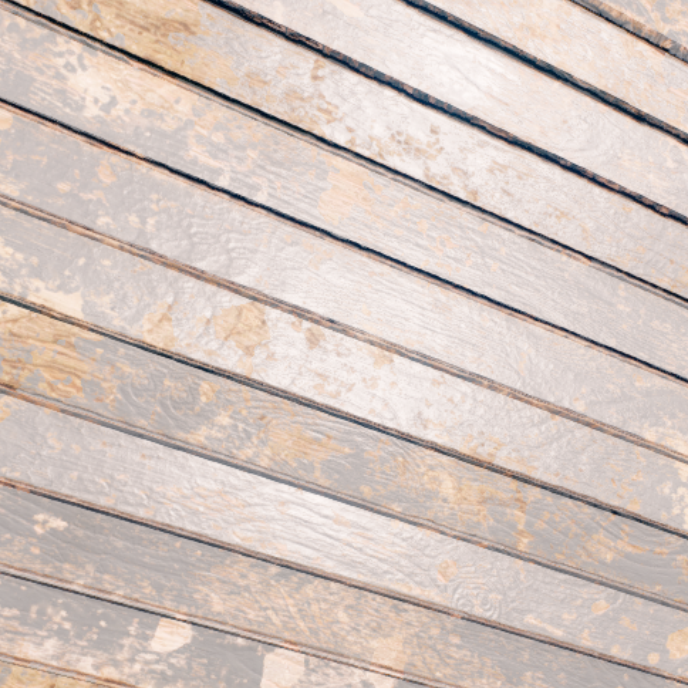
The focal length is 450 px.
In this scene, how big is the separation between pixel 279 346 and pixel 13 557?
2.74 ft

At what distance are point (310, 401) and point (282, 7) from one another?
3.24 ft

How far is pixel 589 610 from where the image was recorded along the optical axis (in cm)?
133

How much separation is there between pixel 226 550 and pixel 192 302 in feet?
2.15

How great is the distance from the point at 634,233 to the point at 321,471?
1.11 metres

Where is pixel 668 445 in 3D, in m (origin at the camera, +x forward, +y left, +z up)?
(1.37, -0.95, -0.31)

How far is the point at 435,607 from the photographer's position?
1236mm

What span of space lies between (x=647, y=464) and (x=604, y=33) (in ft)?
4.03

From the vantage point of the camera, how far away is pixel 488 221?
1.30 metres

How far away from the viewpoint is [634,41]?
4.53 feet

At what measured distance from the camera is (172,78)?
1.14 metres

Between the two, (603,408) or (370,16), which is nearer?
(370,16)

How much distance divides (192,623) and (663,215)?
68.3 inches

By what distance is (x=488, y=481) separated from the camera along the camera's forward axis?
4.22 feet

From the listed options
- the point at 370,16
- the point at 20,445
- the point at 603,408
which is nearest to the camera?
the point at 20,445

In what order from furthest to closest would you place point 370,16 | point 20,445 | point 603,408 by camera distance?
point 603,408 > point 370,16 > point 20,445

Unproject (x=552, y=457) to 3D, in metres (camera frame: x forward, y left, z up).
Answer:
(1.31, -0.59, -0.33)

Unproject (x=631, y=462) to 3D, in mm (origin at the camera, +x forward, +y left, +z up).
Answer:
(1365, -847, -356)

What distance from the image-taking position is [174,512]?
112 centimetres

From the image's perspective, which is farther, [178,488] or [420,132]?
[420,132]

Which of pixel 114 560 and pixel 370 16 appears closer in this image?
pixel 114 560

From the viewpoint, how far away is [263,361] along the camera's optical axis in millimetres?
1165

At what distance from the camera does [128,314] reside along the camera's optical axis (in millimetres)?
1107
